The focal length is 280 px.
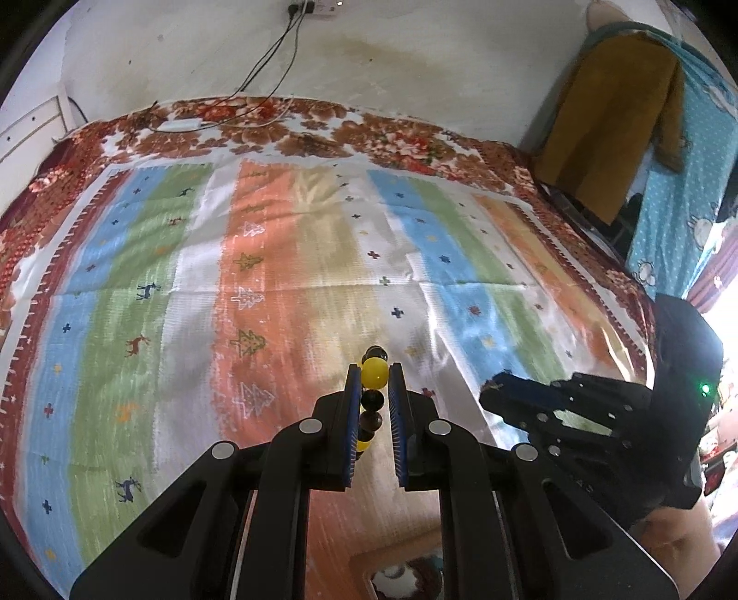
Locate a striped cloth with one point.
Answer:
(323, 277)

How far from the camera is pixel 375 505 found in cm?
21.4

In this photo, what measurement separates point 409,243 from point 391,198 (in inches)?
6.94

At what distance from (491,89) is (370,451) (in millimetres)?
1335

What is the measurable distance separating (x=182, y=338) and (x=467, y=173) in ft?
3.277

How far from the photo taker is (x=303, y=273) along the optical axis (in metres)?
0.384

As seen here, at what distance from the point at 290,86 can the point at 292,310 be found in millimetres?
872

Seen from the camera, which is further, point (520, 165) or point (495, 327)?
point (520, 165)

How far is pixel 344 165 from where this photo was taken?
656 millimetres

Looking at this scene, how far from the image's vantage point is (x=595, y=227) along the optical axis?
0.929 meters

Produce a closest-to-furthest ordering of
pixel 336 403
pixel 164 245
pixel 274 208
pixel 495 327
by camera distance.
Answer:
pixel 336 403 < pixel 164 245 < pixel 495 327 < pixel 274 208

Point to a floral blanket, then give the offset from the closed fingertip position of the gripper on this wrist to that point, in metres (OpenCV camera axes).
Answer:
(286, 125), offset (-0.267, -0.583, 0.580)

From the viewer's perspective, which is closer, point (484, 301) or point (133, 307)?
point (133, 307)

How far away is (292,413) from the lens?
0.841 ft

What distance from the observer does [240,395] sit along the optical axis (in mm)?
251

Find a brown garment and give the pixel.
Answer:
(609, 125)

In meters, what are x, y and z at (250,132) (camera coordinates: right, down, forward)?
(-0.355, -0.493, 0.646)

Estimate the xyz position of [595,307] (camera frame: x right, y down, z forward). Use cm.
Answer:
(58.7, 0.6, 58.4)

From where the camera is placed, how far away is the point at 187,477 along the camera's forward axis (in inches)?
1.97

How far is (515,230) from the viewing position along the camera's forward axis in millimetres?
736
